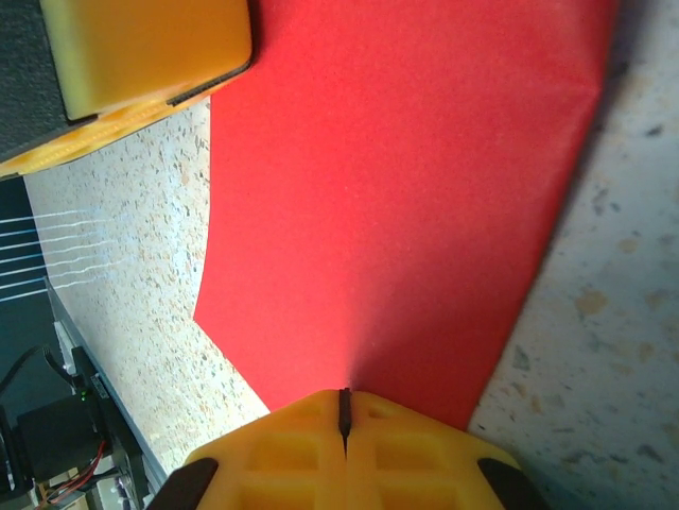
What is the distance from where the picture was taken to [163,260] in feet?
0.574

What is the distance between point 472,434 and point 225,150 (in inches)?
3.56

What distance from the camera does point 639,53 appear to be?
43 millimetres

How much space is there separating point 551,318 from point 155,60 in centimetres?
7.8

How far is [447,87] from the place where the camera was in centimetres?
6.0

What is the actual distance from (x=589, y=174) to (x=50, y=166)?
0.122m

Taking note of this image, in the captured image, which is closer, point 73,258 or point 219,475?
point 219,475

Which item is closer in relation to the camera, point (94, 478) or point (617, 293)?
point (617, 293)

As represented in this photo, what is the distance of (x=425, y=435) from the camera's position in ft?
0.229

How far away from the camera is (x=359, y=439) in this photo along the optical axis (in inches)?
2.69

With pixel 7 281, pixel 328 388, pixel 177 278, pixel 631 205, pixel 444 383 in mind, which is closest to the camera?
pixel 631 205

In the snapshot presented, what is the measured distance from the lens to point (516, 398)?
6.3 centimetres

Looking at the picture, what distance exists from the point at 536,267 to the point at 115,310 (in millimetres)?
284

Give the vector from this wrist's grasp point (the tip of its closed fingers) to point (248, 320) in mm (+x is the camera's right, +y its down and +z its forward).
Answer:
(-29, -16, 32)

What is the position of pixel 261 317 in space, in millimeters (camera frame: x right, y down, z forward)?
(-23, 16, 118)

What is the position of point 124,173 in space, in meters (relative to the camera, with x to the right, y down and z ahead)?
(-0.100, -0.039, 0.190)

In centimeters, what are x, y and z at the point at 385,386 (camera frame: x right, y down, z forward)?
(0.9, 2.6, 8.5)

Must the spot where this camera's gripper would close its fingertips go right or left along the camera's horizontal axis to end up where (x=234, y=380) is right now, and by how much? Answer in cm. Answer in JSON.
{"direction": "left", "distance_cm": 3.9}

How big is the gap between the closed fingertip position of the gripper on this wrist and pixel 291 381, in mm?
26

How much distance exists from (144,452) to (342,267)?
1.036ft

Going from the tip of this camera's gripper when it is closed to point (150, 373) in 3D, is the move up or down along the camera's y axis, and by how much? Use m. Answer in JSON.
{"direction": "down", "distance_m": 0.032}

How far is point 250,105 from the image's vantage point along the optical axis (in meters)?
0.098

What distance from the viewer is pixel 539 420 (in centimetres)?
6.1

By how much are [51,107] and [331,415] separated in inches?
2.82

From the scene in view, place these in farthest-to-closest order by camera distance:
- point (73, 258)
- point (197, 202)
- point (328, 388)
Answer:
point (73, 258) > point (197, 202) > point (328, 388)

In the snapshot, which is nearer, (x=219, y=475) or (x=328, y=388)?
(x=219, y=475)

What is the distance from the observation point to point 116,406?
1.201 feet
